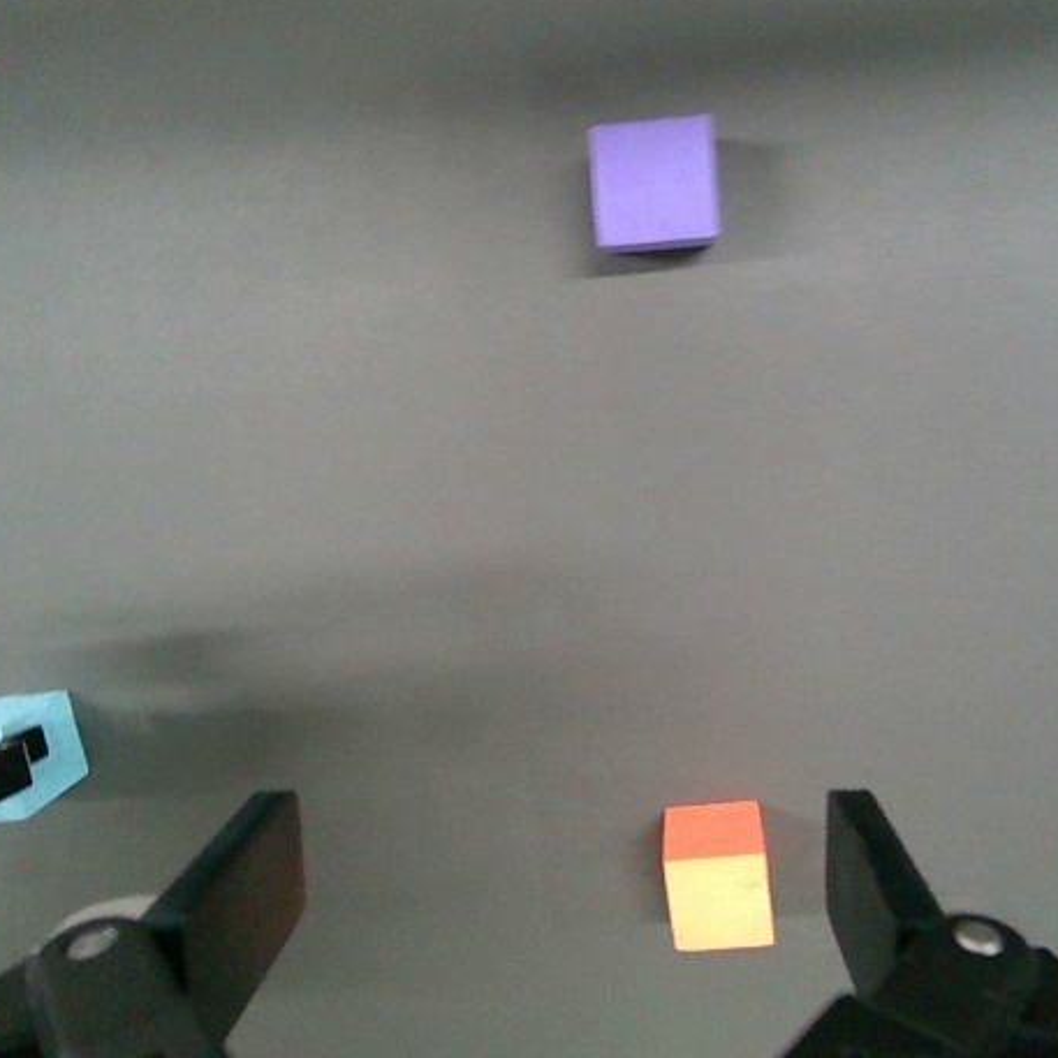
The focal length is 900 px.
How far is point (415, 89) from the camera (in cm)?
51.5
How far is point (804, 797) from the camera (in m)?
0.582
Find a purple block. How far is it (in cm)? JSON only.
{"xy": [651, 179], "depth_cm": 46.2}
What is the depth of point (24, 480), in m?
0.584
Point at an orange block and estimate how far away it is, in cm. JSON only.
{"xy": [716, 876], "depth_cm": 53.3}
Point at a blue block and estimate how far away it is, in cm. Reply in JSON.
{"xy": [59, 744], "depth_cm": 59.0}
